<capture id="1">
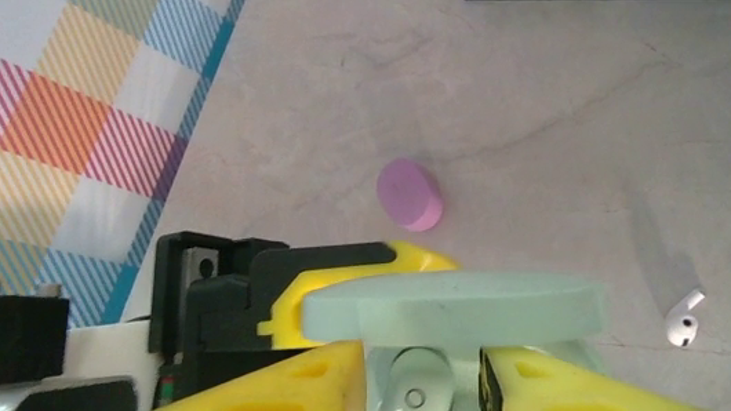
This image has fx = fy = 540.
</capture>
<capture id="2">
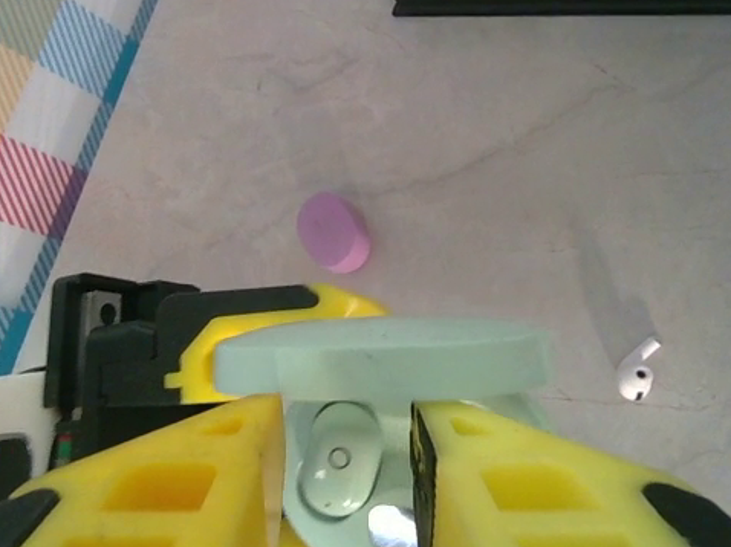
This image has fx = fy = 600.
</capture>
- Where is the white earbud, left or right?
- Right.
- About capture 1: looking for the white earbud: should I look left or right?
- Right.
